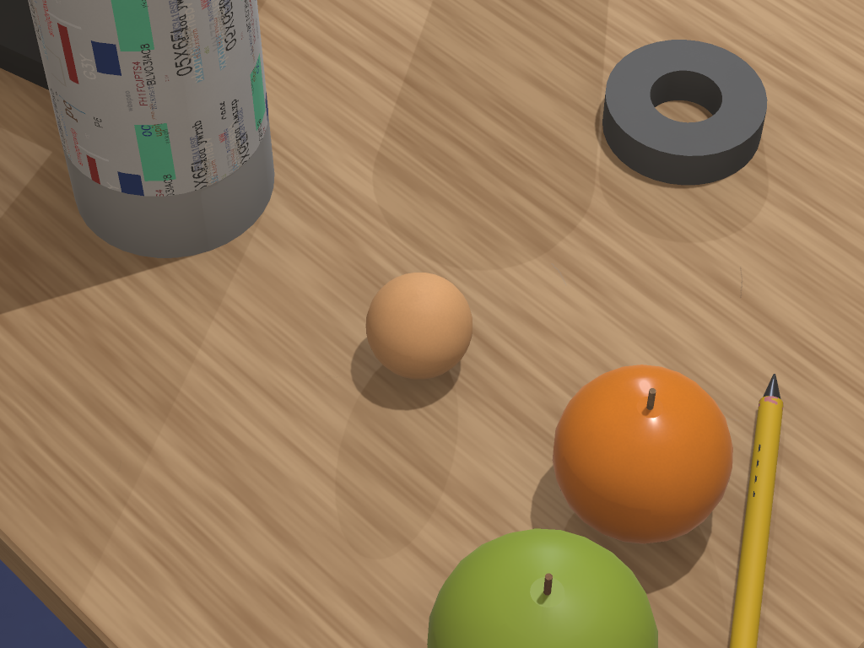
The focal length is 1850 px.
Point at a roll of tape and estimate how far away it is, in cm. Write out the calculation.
Position in the image: (673, 140)
Edge pixels: (604, 103), (764, 121)
Size in the image = √((764 - 604)² + (121 - 103)²) = 161 px
True size ≈ 7.0 cm
Distance from the camera = focal length × true size / size in the image = 1850 × 7.0 / 161 = 80.4 cm
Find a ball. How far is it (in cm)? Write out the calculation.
Position in the image: (419, 326)
Edge pixels: (419, 272), (419, 379)
Size in the image = 379 - 272 = 107 px
True size ≈ 4.2 cm
Distance from the camera = focal length × true size / size in the image = 1850 × 4.2 / 107 = 72.6 cm
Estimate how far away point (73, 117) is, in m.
0.737
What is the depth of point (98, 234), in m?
0.796
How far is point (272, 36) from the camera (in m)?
0.871
